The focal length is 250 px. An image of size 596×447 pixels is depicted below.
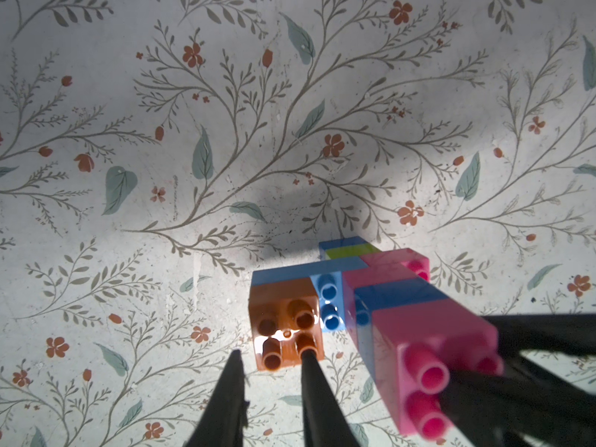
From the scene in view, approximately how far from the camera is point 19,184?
151 mm

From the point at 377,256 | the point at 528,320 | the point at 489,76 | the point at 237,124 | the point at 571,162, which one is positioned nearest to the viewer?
the point at 528,320

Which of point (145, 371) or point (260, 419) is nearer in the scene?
point (145, 371)

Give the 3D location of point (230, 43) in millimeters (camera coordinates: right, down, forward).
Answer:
(-44, -108, 158)

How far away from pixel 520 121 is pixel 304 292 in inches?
8.06

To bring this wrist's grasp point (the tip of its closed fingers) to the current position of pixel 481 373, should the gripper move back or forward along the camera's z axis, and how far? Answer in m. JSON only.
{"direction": "back", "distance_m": 0.022}

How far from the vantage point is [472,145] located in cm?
19.4

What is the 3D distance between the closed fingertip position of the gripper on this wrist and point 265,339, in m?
0.02

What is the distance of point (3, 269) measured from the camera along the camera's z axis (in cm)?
15.8

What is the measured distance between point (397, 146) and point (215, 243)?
14.6 centimetres

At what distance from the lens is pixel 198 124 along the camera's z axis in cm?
16.3

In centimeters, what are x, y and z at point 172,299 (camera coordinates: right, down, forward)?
(-9.3, 5.2, 17.8)

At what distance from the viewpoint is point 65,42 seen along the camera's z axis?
0.14 meters

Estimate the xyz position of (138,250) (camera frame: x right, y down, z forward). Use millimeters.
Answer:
(-113, 18, 169)

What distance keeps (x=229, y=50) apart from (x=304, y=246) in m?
0.13

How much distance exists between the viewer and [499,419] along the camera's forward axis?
0.07 metres

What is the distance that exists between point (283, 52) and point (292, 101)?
0.03 meters

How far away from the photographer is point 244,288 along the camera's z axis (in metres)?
0.18

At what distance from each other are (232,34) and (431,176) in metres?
0.17

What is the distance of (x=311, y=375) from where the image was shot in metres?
0.08

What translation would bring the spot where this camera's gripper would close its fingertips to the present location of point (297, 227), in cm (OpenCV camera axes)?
(0.5, -4.8, 8.9)

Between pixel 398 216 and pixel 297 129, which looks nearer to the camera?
pixel 297 129

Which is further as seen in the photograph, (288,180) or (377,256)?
(288,180)

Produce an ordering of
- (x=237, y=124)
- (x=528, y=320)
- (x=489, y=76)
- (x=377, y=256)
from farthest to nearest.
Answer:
(x=489, y=76)
(x=237, y=124)
(x=377, y=256)
(x=528, y=320)

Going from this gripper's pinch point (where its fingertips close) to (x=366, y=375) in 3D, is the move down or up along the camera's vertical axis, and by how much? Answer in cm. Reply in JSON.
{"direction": "down", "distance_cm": 6.8}

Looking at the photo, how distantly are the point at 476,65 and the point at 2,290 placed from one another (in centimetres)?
36.2

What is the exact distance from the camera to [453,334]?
79 mm
